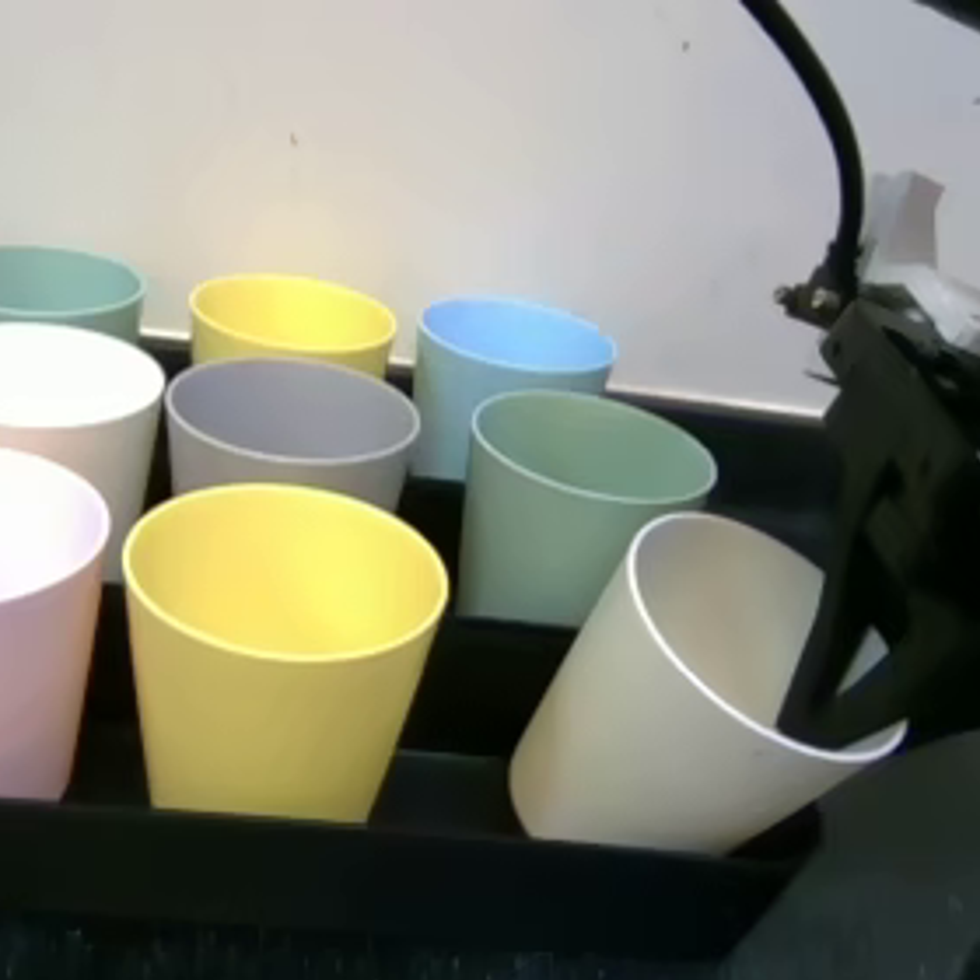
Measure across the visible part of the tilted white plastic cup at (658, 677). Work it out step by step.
Actual size ~ 6.8 cm
Edges: (605, 588), (753, 835)
Size in pixels = sqrt((753 - 605)**2 + (835 - 588)**2) = 288 px
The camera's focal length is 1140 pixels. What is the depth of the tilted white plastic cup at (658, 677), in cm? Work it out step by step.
Distance = focal length * actual size / size in pixels = 1140 * 6.8 / 288 = 26.9 cm
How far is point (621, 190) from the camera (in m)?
0.468
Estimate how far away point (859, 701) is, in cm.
24.8
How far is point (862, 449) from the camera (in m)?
0.231
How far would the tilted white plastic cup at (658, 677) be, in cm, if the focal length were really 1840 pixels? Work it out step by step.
Distance = focal length * actual size / size in pixels = 1840 * 6.8 / 288 = 43.4 cm
